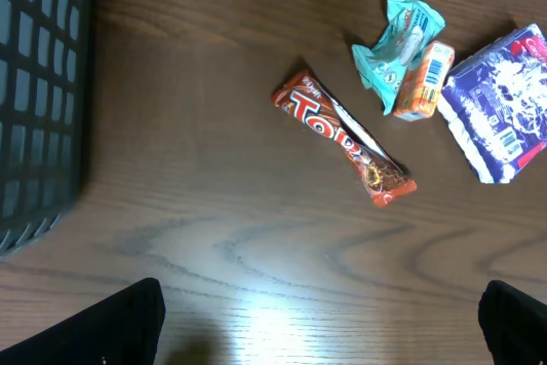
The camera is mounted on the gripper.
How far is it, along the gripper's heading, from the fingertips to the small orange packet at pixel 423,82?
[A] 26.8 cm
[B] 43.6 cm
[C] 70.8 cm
A
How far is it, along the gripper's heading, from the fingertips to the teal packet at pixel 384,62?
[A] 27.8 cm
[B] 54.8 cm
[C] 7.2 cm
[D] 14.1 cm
A
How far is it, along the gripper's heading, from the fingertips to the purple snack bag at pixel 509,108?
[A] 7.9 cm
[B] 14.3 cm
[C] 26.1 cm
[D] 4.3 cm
C
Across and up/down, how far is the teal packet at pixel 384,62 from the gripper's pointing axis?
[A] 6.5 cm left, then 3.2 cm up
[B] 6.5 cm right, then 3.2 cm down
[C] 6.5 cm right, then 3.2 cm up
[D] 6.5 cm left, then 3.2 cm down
C
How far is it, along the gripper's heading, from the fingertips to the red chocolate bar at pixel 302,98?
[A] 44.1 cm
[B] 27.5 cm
B
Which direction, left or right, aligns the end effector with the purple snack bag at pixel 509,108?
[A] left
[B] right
B
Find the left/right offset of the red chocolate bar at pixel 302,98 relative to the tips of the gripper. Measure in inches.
0.7 in left
